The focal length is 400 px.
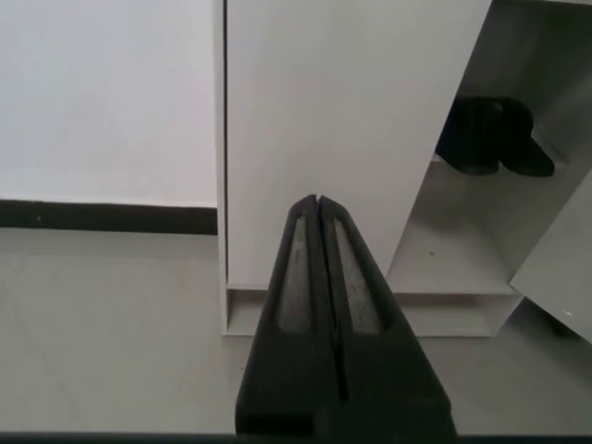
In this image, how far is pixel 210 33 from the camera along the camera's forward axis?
0.552 metres

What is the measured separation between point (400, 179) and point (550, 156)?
25.6cm

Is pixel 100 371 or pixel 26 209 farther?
pixel 26 209

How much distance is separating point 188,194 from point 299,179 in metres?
0.359

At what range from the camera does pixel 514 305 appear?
2.048 ft

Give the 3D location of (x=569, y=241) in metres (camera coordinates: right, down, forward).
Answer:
(0.345, 0.024, 0.518)

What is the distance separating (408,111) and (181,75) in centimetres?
35.8

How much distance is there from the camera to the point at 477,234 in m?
0.682

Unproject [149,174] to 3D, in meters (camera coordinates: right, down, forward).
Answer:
(-0.252, -0.082, 0.690)

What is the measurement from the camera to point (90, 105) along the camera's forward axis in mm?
607

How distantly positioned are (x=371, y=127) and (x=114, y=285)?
511mm

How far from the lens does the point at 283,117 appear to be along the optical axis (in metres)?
0.371

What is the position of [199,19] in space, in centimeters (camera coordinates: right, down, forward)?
(-13.1, -27.3, 54.3)

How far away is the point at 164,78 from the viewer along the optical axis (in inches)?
23.17

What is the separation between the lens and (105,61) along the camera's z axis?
1.865 feet

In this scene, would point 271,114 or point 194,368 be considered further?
point 194,368

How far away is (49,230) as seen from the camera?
2.428 feet

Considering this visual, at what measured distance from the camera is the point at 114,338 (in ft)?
1.977

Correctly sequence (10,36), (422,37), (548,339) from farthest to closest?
(548,339)
(10,36)
(422,37)

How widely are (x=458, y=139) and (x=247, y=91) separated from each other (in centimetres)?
28.5

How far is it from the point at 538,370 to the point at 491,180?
312 millimetres

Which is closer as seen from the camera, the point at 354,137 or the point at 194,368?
the point at 354,137

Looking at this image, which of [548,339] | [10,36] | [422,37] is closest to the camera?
[422,37]
